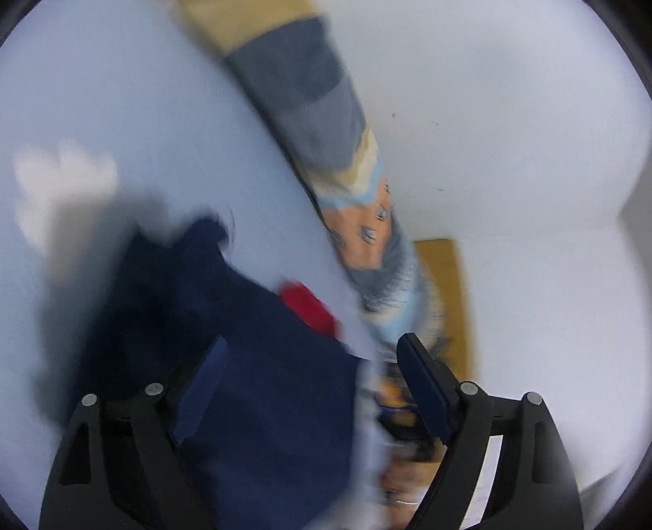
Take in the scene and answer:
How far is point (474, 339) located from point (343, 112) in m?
1.242

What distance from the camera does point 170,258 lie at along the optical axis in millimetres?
140

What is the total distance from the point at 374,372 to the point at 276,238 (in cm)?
57.5

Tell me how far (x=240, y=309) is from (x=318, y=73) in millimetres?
284

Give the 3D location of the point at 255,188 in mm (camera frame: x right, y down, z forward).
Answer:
(-77, -84, 264)

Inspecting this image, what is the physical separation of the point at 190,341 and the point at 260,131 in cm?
25.9

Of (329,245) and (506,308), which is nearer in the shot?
(329,245)

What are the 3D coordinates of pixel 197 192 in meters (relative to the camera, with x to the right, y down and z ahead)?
(-0.103, -0.060, 0.182)

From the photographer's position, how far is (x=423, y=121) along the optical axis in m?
0.781

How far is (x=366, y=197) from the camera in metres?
0.429

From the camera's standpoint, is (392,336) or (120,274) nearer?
(120,274)

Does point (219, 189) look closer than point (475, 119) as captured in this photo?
Yes

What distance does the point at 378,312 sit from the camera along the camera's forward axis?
0.732 meters

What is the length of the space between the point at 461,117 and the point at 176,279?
1.004 metres

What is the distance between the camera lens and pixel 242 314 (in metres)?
0.196

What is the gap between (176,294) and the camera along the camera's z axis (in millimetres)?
140

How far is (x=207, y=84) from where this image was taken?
0.192m

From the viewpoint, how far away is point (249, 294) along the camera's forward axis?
8.14 inches

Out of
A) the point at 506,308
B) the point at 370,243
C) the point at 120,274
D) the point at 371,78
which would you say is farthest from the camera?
the point at 506,308

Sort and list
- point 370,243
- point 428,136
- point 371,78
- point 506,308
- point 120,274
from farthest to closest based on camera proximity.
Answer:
point 506,308
point 428,136
point 371,78
point 370,243
point 120,274

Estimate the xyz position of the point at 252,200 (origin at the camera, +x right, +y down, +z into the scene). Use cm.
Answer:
(-7.7, -6.9, 25.7)

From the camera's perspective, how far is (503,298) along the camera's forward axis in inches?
44.80

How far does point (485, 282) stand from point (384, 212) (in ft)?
3.451
